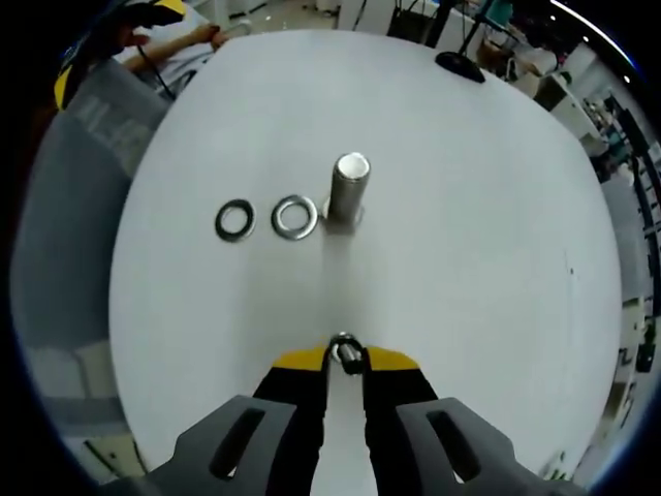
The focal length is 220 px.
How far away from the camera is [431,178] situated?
0.182 m

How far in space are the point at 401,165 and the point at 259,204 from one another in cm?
12.7

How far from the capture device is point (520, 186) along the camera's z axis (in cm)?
19.9

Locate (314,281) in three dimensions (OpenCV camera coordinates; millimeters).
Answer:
(-16, 21, 151)

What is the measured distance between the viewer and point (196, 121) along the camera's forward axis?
0.183 metres

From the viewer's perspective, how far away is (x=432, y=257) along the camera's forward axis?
163 mm

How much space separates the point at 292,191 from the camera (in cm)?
16.7

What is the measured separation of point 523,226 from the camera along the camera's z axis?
0.599 ft

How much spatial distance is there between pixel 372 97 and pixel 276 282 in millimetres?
224

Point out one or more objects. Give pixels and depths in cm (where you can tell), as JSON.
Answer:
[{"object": "large bolt", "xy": [348, 187], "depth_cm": 10.9}, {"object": "small washer", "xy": [345, 350]}]

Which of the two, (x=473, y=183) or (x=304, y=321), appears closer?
(x=304, y=321)

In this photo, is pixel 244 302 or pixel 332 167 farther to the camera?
pixel 332 167

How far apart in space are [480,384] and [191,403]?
25.0 cm

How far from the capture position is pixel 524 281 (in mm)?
167

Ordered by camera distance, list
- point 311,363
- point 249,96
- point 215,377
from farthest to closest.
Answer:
point 249,96
point 215,377
point 311,363

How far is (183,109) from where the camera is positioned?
0.622ft

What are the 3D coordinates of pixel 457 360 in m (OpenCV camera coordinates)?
(0.097, 0.088, 0.144)

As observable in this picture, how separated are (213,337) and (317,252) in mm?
102
